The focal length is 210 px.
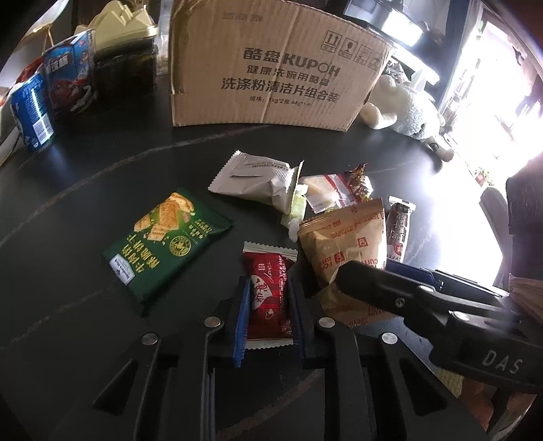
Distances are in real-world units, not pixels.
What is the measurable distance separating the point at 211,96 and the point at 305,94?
10.0 cm

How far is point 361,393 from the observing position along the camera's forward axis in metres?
0.04

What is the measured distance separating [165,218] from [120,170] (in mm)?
84

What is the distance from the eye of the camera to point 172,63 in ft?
0.40

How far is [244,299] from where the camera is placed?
9.6cm

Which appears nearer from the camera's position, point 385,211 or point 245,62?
point 245,62

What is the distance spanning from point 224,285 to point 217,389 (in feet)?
0.22

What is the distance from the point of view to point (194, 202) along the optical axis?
146mm

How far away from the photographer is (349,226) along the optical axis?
5.12 inches

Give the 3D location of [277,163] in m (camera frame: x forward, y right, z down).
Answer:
(0.153, 0.006, -0.051)

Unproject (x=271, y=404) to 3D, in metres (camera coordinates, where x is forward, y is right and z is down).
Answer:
(0.095, 0.002, 0.107)

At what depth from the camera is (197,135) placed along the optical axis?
0.19 meters

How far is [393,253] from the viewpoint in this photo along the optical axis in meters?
0.15

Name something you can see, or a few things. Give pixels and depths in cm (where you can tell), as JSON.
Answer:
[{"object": "blue carton", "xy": [68, 84]}, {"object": "grey wrapper", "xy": [257, 176], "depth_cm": 15.3}, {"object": "green cracker pack", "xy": [166, 241], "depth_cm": 12.2}, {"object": "blue can", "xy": [30, 112]}, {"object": "cardboard box", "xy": [271, 64], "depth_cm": 15.0}, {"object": "red candy packet", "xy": [269, 291], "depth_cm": 11.2}]

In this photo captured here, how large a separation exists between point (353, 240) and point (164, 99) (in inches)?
11.27

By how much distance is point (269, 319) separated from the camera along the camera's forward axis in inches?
4.18

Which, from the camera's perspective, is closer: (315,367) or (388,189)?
(315,367)

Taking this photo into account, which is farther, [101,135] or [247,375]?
[101,135]
